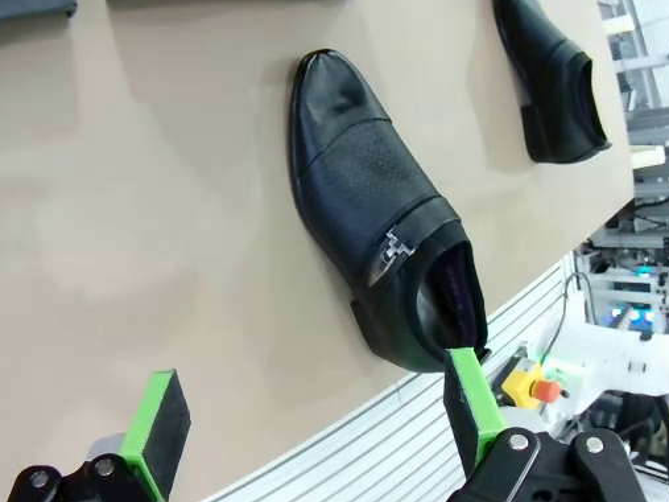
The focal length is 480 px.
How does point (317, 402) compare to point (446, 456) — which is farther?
point (446, 456)

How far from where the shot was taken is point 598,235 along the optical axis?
2392 mm

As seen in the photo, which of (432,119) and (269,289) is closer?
(269,289)

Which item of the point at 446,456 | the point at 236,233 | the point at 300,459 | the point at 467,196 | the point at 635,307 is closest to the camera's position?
the point at 236,233

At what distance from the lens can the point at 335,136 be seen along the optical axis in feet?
1.145

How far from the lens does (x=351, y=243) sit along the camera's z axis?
0.355m

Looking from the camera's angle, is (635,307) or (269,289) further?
(635,307)

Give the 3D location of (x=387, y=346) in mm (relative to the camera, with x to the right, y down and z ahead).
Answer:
(43, 77, 381)

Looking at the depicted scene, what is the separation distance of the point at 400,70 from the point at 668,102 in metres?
3.529

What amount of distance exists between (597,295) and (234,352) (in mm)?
2684

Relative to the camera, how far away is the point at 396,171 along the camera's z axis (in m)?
0.351

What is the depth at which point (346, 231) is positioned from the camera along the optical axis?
0.354m

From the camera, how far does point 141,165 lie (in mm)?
296

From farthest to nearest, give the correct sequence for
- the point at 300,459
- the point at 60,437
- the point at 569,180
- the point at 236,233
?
1. the point at 569,180
2. the point at 300,459
3. the point at 236,233
4. the point at 60,437

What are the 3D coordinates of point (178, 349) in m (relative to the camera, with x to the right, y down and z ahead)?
(-0.108, 0.069, 0.318)

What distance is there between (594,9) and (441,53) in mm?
519

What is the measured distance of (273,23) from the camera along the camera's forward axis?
0.348 meters

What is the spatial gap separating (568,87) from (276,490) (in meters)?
0.587

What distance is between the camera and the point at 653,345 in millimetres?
692

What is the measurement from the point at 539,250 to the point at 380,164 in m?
0.342

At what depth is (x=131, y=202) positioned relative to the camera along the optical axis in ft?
0.962

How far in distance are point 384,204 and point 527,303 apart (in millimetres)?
583

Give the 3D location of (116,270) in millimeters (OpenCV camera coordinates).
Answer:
(-141, 13, 290)
